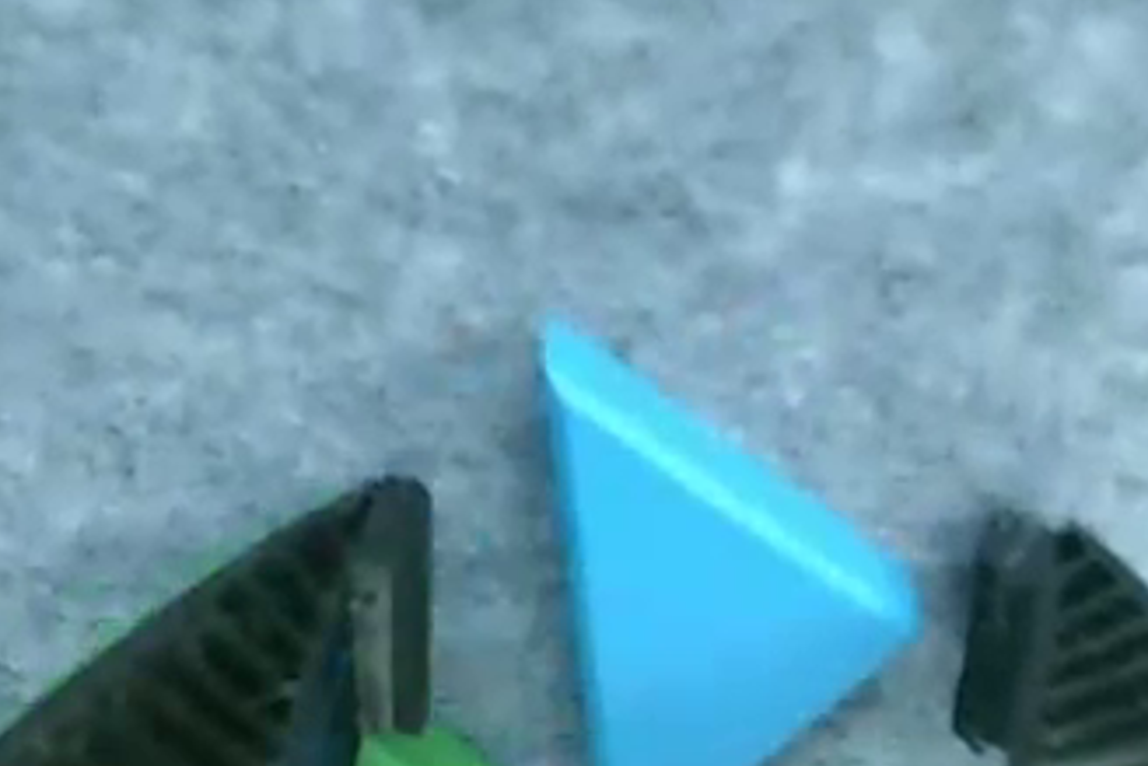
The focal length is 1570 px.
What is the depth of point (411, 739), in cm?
12.0
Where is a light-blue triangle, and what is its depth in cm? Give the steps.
Position in the image: (736, 599)
Endpoints: (576, 601), (896, 562)
Apparent size = sqrt((896 - 576)^2 + (601 - 562)^2) = 322 px
Actual size ≈ 2.4 cm
Depth = focal length * actual size / apparent size = 1570 * 2.4 / 322 = 11.7 cm
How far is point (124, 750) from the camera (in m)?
0.093
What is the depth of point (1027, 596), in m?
0.107
